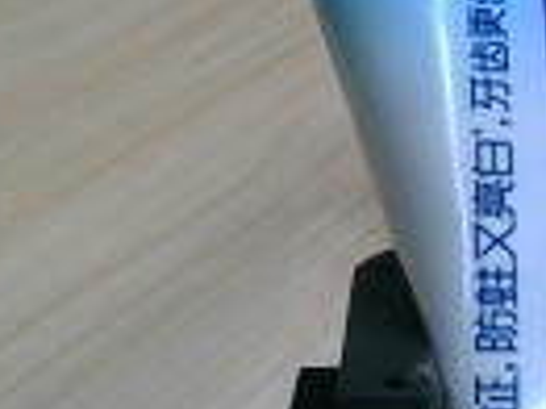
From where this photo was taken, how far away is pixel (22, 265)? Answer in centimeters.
28.5 centimeters
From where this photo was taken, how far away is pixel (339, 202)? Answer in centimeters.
31.6 centimeters
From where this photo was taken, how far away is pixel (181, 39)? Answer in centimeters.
37.0 centimeters
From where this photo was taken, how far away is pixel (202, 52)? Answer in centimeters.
36.6 centimeters
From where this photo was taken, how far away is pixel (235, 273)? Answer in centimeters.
29.0 centimeters
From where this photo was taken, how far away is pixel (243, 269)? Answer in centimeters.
29.1 centimeters
